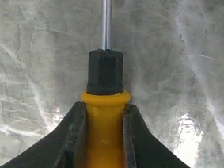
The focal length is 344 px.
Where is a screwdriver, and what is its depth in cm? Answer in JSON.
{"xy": [104, 73], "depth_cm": 13.5}
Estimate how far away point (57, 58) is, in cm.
14.7
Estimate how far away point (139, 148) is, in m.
0.093
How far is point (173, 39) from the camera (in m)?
0.145
